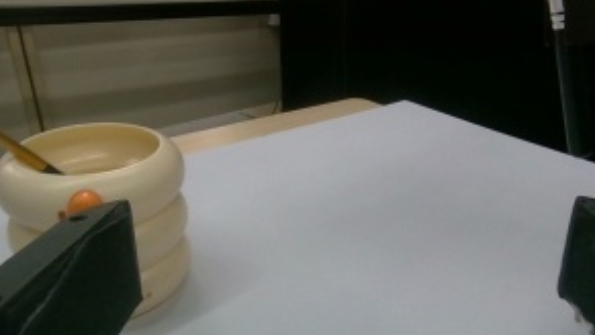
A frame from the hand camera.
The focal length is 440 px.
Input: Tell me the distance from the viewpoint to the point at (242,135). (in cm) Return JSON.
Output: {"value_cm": 60.9}
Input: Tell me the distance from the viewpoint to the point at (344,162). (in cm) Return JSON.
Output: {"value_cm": 49.2}
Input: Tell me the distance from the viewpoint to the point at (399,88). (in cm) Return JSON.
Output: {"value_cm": 147.2}
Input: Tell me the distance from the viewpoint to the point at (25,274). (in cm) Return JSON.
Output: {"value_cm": 6.1}
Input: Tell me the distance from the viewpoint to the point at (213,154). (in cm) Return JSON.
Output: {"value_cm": 49.2}
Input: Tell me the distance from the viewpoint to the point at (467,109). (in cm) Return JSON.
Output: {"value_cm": 125.9}
